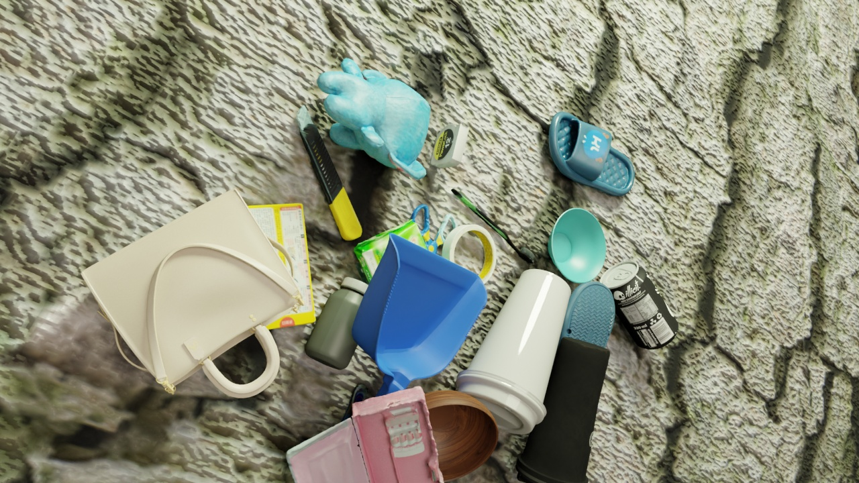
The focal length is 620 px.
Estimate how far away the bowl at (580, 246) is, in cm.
100.8
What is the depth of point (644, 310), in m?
1.020
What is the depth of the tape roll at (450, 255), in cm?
91.0
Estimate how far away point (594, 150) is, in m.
1.019
